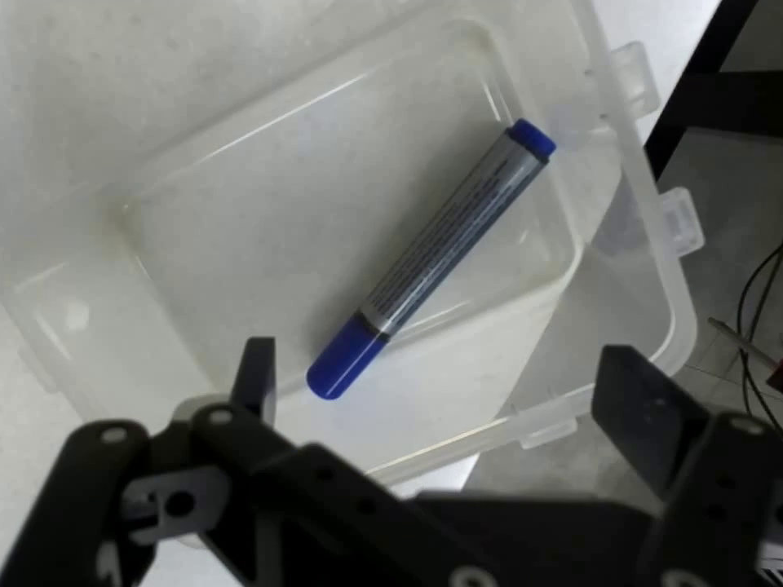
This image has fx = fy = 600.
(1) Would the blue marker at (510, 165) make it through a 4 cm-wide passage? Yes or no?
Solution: Yes
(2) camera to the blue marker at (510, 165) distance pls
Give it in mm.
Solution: 206 mm or so.
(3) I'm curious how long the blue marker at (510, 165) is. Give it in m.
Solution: Roughly 0.132 m at its longest.
